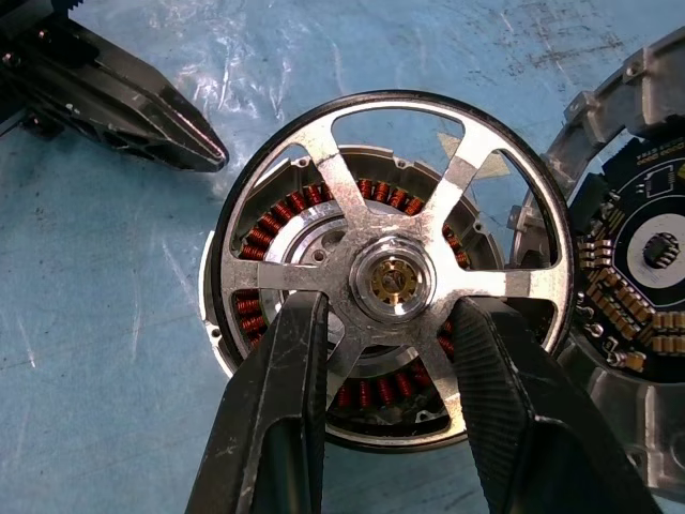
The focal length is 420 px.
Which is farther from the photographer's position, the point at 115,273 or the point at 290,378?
the point at 115,273

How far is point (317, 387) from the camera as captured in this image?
0.068m

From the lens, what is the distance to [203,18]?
220 mm

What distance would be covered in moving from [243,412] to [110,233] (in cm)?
13.7

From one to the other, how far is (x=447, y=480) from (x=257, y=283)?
0.316ft

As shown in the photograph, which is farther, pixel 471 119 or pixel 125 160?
pixel 125 160

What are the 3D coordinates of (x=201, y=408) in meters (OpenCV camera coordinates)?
(-0.047, 0.052, 0.145)

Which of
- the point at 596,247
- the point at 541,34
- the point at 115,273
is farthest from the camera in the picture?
the point at 541,34

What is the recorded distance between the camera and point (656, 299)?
97 millimetres

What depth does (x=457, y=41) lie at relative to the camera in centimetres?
22.8

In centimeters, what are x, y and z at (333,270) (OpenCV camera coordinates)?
(-0.1, 0.3, 9.6)

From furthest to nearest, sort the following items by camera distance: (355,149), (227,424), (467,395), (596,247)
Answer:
(355,149)
(596,247)
(467,395)
(227,424)

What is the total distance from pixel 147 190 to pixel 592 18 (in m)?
0.263

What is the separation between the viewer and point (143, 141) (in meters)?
0.145

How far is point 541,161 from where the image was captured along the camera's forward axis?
0.100m

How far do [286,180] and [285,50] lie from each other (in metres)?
0.123

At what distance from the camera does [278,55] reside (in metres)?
0.213

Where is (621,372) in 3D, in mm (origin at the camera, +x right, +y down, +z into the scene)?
(67, 27, 100)

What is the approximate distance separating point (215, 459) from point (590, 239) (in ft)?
0.331

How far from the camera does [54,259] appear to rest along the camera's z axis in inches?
6.45

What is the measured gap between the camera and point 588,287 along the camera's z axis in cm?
10.6

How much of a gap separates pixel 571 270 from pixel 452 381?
0.129 feet

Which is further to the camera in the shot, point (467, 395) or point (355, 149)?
point (355, 149)
